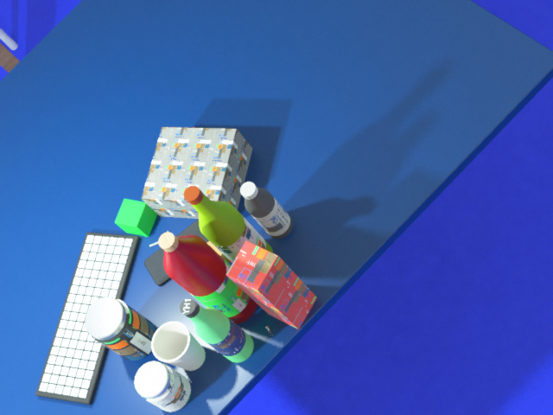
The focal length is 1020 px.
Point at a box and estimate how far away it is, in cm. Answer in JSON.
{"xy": [271, 284], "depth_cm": 177.7}
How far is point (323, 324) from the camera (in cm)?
280.7
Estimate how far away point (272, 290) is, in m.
1.787
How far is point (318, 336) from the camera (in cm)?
279.7
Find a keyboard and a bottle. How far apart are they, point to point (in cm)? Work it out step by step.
Keyboard: at (71, 338), depth ≈ 207.9 cm
Bottle: at (266, 211), depth ≈ 192.2 cm
Difference in the image plane ≈ 47.5 cm
Depth difference = 207.9 - 192.2 = 15.7 cm
Total distance = √(difference in the image plane² + depth difference²) = √(47.5² + 15.7²) = 50.0 cm
